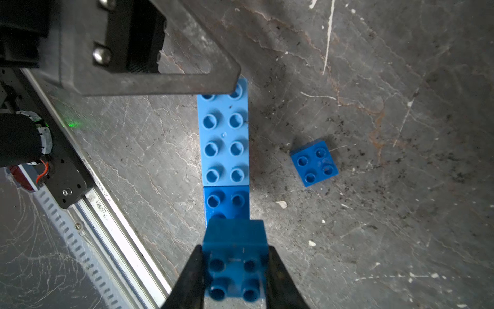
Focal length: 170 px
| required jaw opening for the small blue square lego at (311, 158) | 3 cm |
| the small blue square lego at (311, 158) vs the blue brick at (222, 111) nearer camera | the blue brick |
